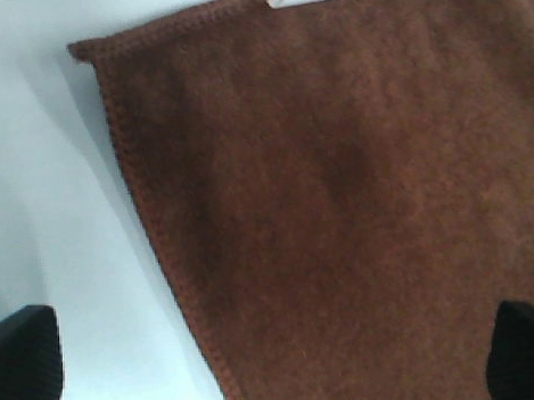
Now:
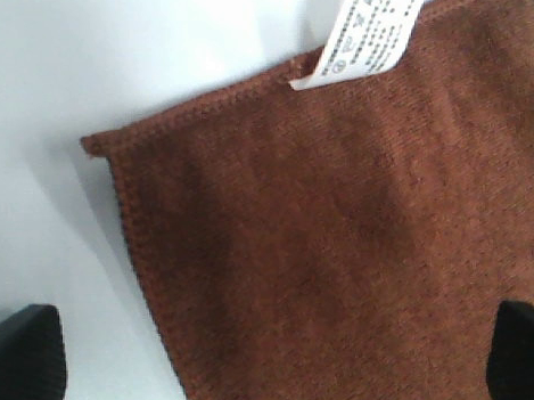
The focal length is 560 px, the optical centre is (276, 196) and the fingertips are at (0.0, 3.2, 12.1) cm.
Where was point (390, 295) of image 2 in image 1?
[367, 212]
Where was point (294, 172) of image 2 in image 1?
[273, 89]
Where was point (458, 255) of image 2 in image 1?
[433, 176]
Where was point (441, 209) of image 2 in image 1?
[416, 131]
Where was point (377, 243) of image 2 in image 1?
[354, 161]
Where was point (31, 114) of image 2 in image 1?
[22, 22]
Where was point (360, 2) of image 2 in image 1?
out of view
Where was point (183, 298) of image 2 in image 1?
[170, 204]
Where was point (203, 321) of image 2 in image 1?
[188, 227]
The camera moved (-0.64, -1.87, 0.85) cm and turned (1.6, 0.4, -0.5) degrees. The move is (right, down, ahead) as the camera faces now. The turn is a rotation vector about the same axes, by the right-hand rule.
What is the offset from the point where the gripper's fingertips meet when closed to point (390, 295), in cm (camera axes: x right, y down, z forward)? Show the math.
Same point in image 1: (367, 212)
Lens distortion: small
Without the rotation = (367, 212) rotated by (-1.6, -0.4, 0.5) degrees = (363, 228)
Parallax in y = 228 - 295 = -67 px
Pixels from centre = 228 - 196 = 32 px
Depth = (focal length * move down - pixels from centre * move ahead) / parallax = (560 * (-1.87) - 32 * 0.85) / (-67) = (-1047.2 - 27.2) / (-67) = -1074.4 / (-67) = 16.0 cm
Right of the camera = (x - centre x) * depth / focal length = (390 - 276) * 16.0 / 560 = 3.3 cm
Down from the camera = (y - centre y) * depth / focal length = (295 - 196) * 16.0 / 560 = 2.8 cm
Offset = (right, down, depth) - fingertips = (3.3, 2.8, 16.0) - (0.0, 3.2, 12.1) = (3.3, -0.4, 3.9) cm
If I closed now, would that point be between the fingertips? no
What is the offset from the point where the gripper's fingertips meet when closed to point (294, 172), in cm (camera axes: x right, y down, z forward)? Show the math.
Same point in image 1: (273, 89)
Lens distortion: small
Without the rotation = (273, 89) rotated by (-1.6, -0.4, 0.5) degrees = (270, 105)
Parallax in y = 105 - 172 = -67 px
Pixels from centre = 105 - 196 = -91 px
Depth = (focal length * move down - pixels from centre * move ahead) / parallax = (560 * (-1.87) - (-91) * 0.85) / (-67) = (-1047.2 - (-77.35)) / (-67) = -969.85 / (-67) = 14.5 cm
Right of the camera = (x - centre x) * depth / focal length = (294 - 276) * 14.5 / 560 = 0.5 cm
Down from the camera = (y - centre y) * depth / focal length = (172 - 196) * 14.5 / 560 = -0.6 cm
Offset = (right, down, depth) - fingertips = (0.5, -0.6, 14.5) - (0.0, 3.2, 12.1) = (0.5, -3.8, 2.4) cm
If I closed now, would that point be between the fingertips? no
